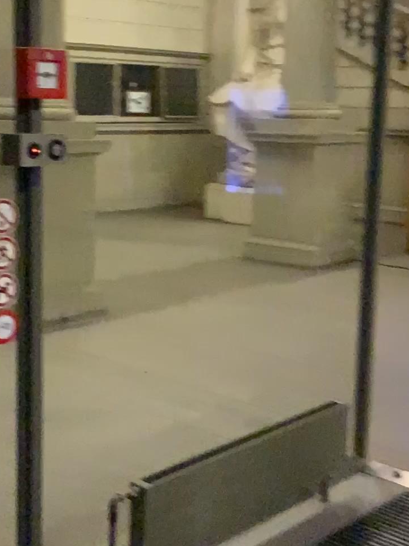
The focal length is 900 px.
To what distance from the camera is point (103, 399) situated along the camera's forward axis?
15.7 ft

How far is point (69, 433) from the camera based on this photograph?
14.1 ft

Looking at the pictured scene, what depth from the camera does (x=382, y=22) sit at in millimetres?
3756

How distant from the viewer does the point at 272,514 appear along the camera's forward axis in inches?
138

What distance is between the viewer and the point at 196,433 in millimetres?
4603
